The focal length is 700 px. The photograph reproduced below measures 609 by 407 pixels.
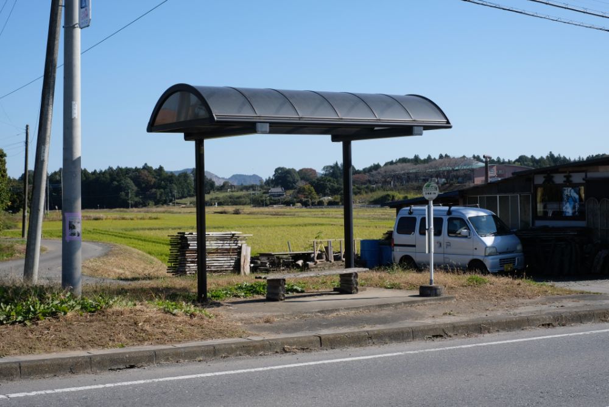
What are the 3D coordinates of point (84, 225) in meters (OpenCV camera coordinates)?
(-22.95, 2.25, 72.88)

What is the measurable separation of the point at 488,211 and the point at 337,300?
8.89 meters

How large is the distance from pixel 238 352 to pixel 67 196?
401 cm

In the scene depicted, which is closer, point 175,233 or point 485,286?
point 485,286

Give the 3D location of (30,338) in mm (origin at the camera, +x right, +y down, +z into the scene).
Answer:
(-3280, 1616, 8375)

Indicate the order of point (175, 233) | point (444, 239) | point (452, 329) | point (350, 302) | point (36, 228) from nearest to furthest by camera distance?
point (452, 329), point (350, 302), point (36, 228), point (444, 239), point (175, 233)

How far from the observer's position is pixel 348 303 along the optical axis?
12156 millimetres

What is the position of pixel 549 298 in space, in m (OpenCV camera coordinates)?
(4.73, 1.83, 13.52)

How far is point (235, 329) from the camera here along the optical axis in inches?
380

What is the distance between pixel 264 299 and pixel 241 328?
3.04m

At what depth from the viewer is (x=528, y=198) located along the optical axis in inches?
939

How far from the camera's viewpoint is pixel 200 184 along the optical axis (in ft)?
41.2

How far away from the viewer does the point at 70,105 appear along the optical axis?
1080cm

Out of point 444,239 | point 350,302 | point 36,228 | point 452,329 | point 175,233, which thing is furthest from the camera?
point 175,233

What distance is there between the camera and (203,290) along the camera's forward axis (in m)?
12.1

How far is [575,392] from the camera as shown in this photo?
675cm

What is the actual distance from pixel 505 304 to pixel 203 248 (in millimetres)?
5536

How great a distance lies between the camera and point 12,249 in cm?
3656

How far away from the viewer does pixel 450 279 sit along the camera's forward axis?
15.2 meters

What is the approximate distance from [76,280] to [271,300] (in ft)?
11.5

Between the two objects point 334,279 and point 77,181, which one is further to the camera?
point 334,279

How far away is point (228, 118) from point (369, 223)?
5205cm
